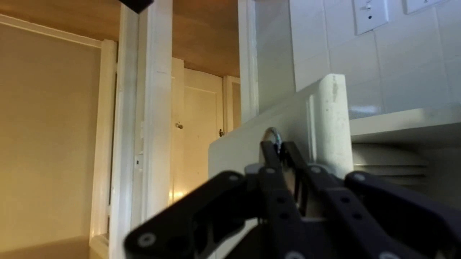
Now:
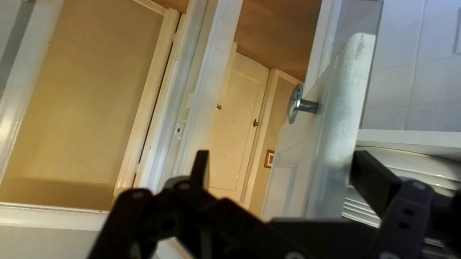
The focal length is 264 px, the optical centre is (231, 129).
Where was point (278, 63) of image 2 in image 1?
[229, 70]
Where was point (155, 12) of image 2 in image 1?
[90, 47]
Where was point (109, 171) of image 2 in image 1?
[79, 222]
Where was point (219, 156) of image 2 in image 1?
[194, 175]
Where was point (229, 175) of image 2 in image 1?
hidden
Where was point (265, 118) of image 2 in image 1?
[230, 126]
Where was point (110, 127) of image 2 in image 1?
[69, 175]
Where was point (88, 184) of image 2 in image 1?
[58, 241]
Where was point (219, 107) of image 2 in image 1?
[180, 126]
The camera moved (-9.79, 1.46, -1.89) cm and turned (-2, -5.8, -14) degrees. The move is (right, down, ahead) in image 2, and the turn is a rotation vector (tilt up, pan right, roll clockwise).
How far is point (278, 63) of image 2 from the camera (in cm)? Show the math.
Match in image 1: (229, 70)
Lens distortion: small
With the camera's turn undone = (229, 70) rotated by (2, 5.8, 14) degrees = (271, 64)
Shift in x = 271 - 278 = -7 px, too small to triangulate
Estimated depth: about 340.4 cm
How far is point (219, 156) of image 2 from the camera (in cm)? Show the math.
Match in image 1: (194, 175)
Lens distortion: small
With the camera's turn undone = (194, 175) rotated by (2, 5.8, 14) degrees = (212, 158)
Shift in x = 212 - 219 = -7 px, too small to triangulate
Estimated depth: about 324.3 cm
